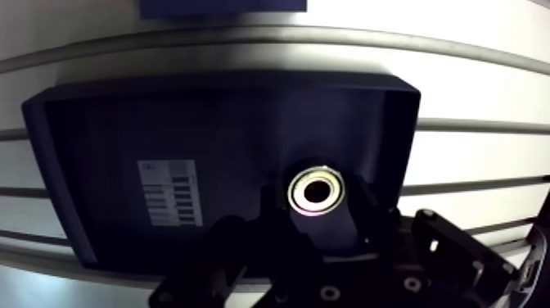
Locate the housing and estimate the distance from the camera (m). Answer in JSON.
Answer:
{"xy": [295, 193], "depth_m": 0.179}

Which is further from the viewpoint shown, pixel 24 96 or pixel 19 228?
pixel 19 228

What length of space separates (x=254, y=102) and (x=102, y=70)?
0.090m

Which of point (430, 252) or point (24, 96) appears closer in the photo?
point (430, 252)

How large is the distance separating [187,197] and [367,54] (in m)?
0.135

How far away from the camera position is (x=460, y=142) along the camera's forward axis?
186mm

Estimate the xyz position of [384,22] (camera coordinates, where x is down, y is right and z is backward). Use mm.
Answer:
(-72, 65, -149)

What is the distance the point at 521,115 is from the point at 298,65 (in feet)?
0.581

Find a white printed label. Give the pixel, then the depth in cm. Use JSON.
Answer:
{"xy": [172, 192], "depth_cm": 18.9}

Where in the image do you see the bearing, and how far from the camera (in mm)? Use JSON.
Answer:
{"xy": [316, 190], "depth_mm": 182}

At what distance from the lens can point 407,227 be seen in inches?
4.62

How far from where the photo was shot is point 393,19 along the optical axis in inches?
5.84

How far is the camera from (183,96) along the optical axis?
6.35 inches

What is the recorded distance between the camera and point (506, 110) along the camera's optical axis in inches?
6.83

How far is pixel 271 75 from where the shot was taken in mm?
155

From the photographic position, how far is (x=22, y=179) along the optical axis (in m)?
0.190

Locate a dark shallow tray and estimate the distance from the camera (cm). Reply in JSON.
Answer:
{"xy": [122, 123], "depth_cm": 16.7}

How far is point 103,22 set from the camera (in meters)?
0.144

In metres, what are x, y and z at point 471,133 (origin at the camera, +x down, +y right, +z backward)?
(-0.016, 0.144, -0.183)

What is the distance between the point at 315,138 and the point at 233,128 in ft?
0.151

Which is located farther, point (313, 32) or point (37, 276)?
point (37, 276)
